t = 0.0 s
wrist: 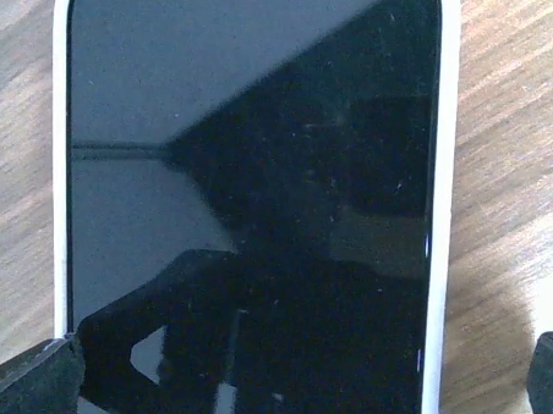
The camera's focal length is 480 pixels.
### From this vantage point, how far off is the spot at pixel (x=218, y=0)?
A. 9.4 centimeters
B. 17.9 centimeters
A.

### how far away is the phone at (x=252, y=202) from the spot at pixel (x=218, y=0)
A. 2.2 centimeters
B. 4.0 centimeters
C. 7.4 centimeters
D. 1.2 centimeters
B.

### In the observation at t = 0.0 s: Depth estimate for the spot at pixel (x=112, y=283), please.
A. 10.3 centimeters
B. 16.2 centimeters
A.

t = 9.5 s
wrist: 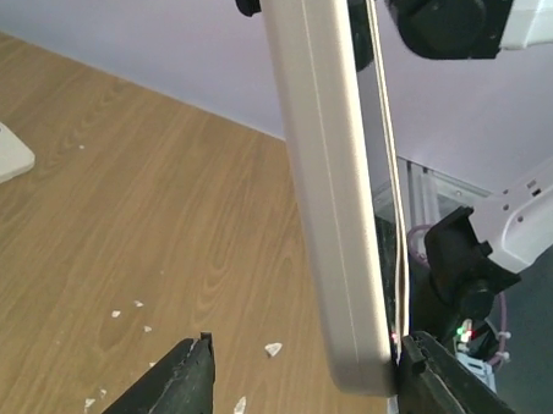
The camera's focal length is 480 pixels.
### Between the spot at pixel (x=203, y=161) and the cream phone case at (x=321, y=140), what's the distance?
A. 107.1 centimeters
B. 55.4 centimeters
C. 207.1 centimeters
B.

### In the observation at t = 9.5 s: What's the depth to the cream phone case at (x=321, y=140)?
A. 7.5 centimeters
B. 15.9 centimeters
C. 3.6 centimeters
A.

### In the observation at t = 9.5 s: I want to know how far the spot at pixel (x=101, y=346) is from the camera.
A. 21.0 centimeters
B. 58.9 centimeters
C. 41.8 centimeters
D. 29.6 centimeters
C.

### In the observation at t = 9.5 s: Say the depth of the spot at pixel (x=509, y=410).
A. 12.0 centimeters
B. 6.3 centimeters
B.

